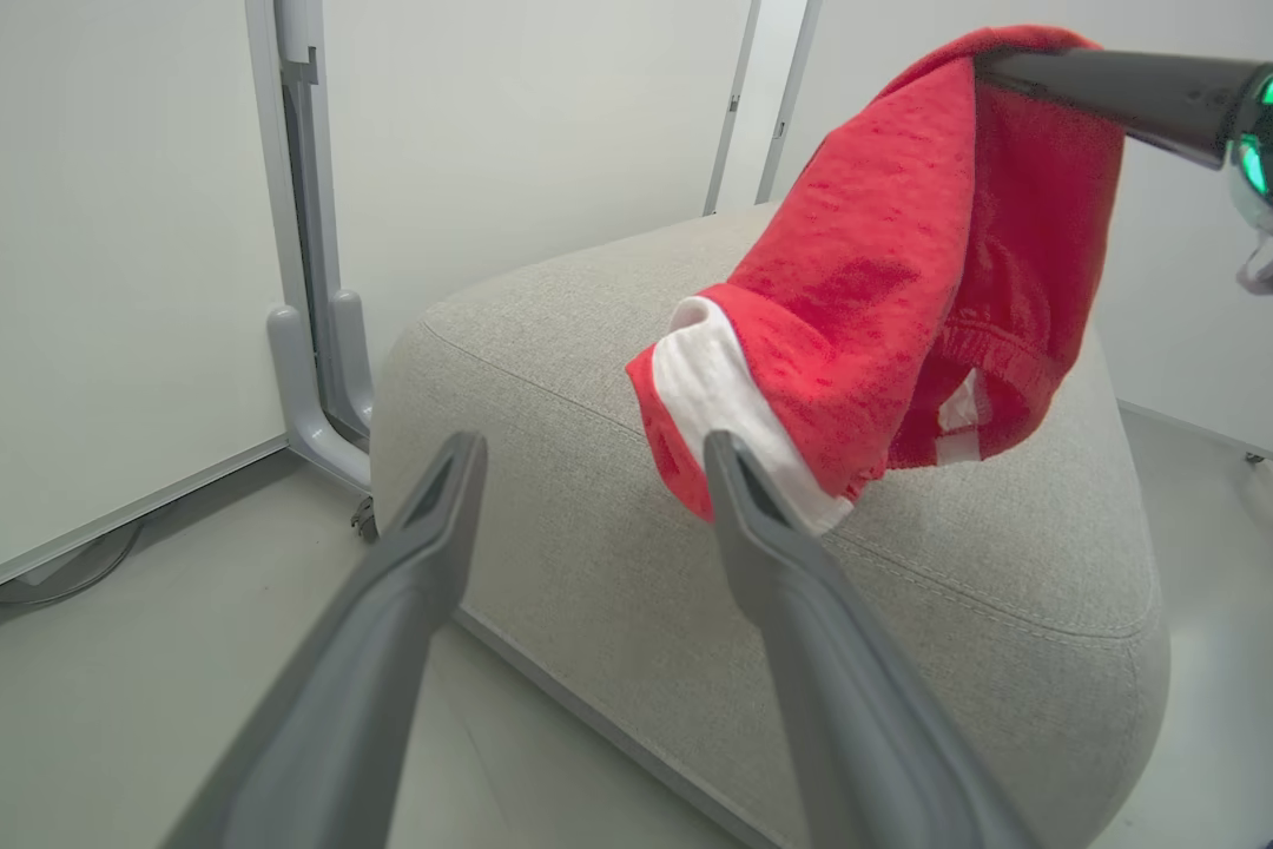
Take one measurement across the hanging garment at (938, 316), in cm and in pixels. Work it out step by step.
Actual span ≈ 11.5 cm
Edge pixels: (792, 189), (1047, 411)
Apparent span = √((1047 - 792)² + (411 - 189)²) = 338 px
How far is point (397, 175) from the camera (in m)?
0.696
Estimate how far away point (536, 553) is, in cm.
39.4
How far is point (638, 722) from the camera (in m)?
0.395
